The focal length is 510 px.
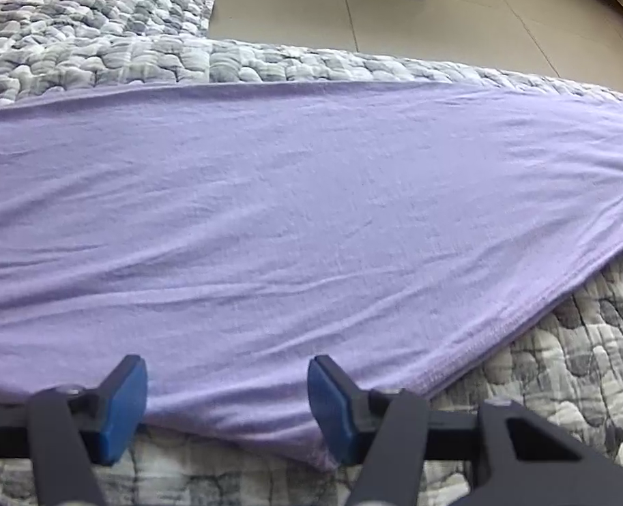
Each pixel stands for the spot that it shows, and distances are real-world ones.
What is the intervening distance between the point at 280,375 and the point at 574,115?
289 millimetres

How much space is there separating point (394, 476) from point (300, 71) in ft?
0.86

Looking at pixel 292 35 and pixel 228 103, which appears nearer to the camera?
pixel 228 103

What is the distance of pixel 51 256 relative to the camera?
0.597 feet

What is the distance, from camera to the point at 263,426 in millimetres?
164

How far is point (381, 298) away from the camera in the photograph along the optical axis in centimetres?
20.4

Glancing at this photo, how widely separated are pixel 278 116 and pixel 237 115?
2.1 centimetres

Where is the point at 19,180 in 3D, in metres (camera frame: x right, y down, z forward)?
(-0.129, -0.033, 0.200)

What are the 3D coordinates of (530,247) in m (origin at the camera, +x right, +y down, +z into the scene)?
(0.109, -0.002, 0.237)

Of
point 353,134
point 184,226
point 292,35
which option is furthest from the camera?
point 292,35

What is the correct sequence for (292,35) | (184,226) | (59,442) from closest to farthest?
(59,442) → (184,226) → (292,35)

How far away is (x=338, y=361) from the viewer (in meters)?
0.18

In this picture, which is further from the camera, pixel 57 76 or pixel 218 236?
pixel 57 76

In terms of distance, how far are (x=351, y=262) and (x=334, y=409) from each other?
0.353ft

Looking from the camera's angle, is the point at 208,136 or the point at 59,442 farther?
the point at 208,136

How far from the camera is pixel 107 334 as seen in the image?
17.0 centimetres

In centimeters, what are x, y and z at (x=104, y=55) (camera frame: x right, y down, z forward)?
(-11.7, -11.6, 26.4)

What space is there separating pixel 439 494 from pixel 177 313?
118mm

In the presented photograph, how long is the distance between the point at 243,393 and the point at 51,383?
0.07m

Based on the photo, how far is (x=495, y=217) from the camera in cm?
24.5

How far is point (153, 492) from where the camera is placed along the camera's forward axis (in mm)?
149

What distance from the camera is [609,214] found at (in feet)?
0.87

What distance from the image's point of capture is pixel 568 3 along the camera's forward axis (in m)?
1.63
